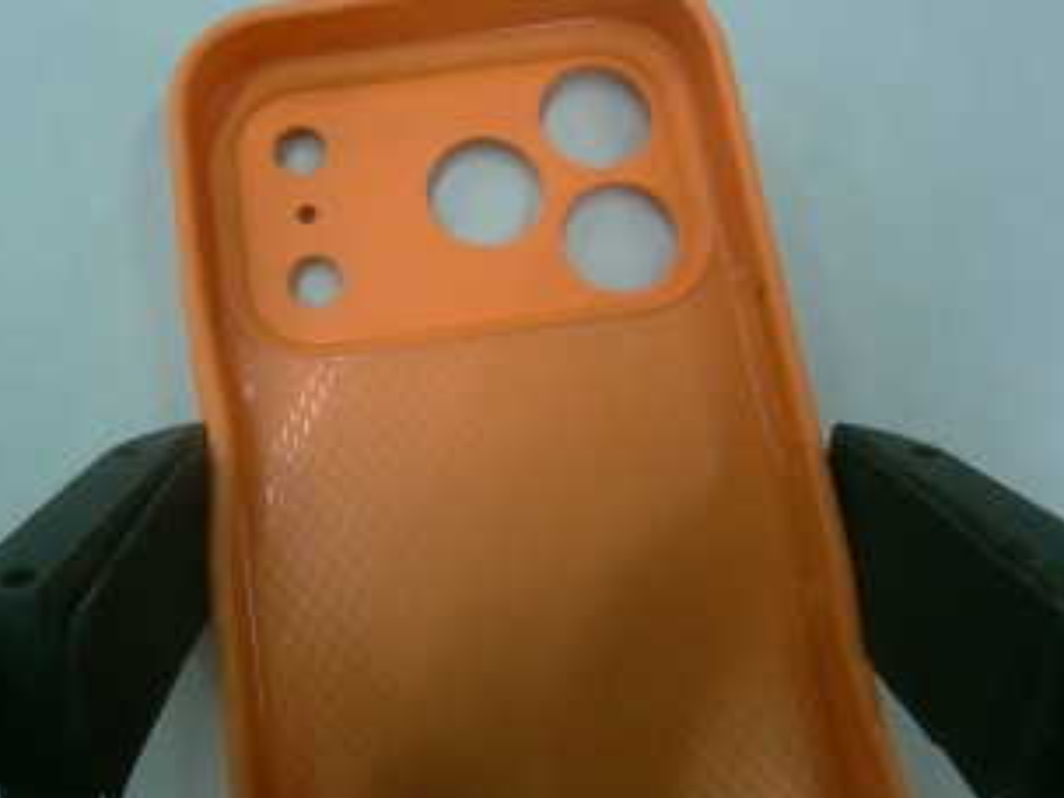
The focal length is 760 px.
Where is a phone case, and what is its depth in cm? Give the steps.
Pixel: (540, 649)
Endpoints: (213, 456), (809, 400)
Span in the image = √((809 - 213)² + (456 - 400)²) = 599 px
Actual span ≈ 6.6 cm
Depth = focal length · actual span / span in the image = 760 · 6.6 / 599 = 8.4 cm
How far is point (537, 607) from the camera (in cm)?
8.3
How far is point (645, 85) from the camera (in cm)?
9.6
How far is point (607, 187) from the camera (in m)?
0.097
